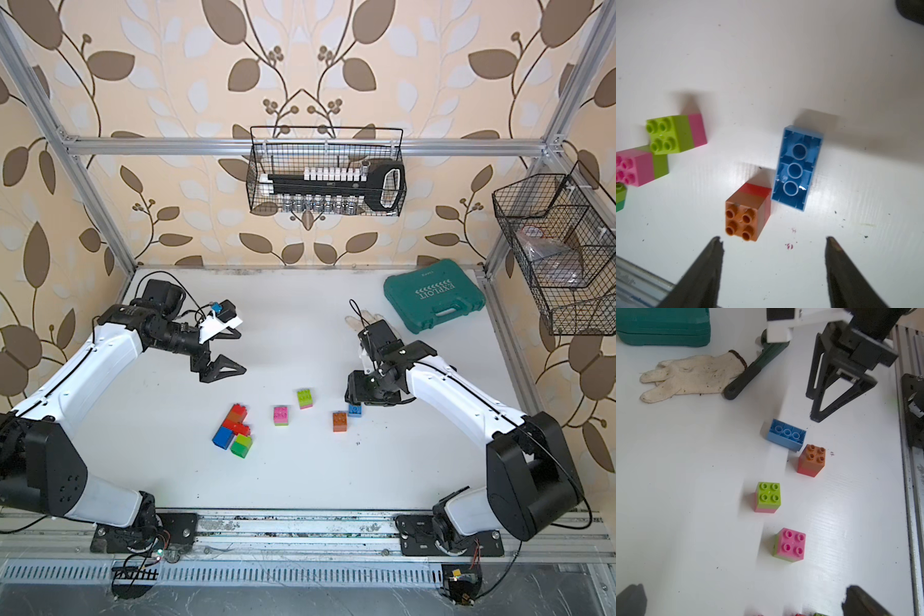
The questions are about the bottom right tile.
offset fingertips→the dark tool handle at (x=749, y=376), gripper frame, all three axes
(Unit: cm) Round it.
right 1, then up 7, then forward 40
